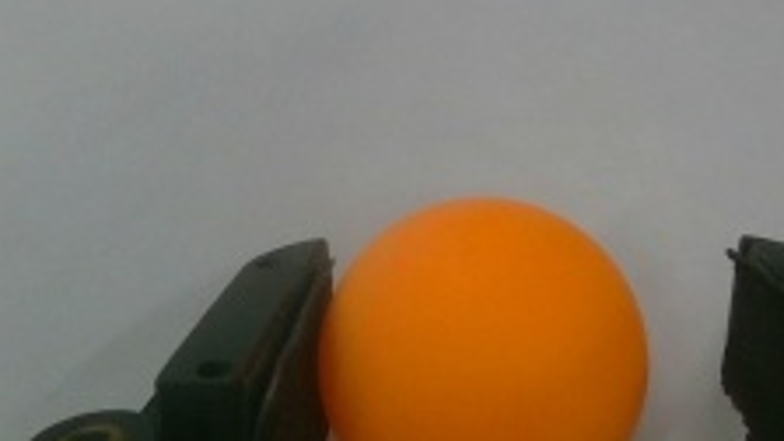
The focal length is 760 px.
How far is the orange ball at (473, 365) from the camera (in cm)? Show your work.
True size ≈ 3.4 cm
Opposite edges: (320, 365), (649, 365)
Size in pixels = 649 − 320 = 329 px
Distance = focal length × true size / size in pixels = 760 × 3.4 / 329 = 7.9 cm
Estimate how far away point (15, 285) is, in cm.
11.5
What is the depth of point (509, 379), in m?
0.079
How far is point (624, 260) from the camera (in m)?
0.128
